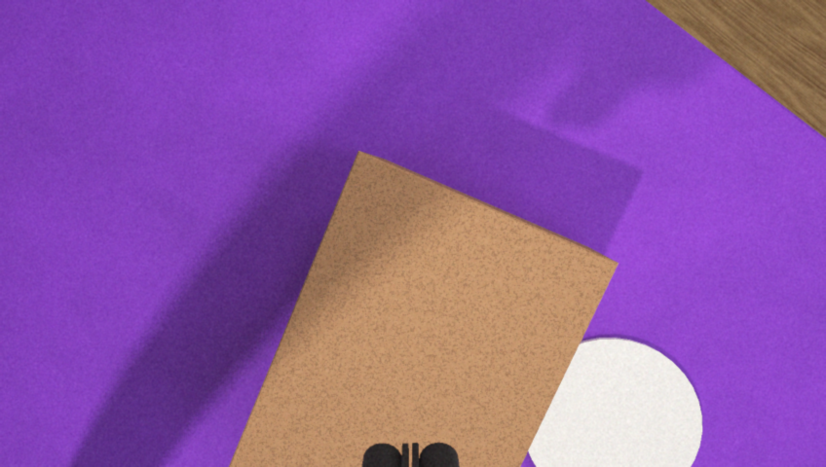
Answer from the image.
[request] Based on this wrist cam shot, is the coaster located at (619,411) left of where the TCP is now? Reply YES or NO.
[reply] NO
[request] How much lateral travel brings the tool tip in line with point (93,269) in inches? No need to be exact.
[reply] Roughly 8 in left.
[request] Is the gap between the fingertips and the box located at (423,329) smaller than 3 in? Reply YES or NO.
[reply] NO
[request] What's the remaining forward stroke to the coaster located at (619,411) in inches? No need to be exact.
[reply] 6 in forward.
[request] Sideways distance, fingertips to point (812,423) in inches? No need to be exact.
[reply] Maybe 9 in right.
